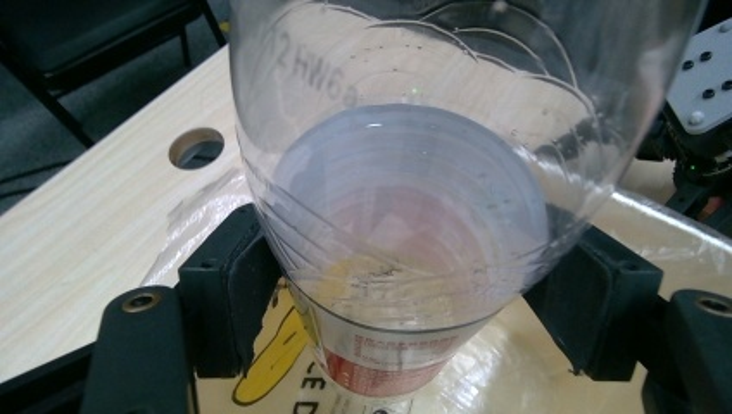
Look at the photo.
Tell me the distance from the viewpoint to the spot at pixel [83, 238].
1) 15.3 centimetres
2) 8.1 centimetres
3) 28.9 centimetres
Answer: 3
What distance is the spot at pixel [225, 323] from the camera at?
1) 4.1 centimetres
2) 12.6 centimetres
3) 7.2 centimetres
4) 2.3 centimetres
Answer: 3
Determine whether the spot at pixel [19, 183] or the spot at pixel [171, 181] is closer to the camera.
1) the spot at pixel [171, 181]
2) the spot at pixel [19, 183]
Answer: 1
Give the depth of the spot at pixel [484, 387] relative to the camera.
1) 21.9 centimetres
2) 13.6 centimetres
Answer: 1
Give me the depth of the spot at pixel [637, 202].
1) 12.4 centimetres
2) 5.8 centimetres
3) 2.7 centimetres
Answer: 1
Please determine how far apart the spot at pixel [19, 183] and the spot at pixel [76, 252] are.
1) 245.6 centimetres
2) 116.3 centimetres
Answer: 2
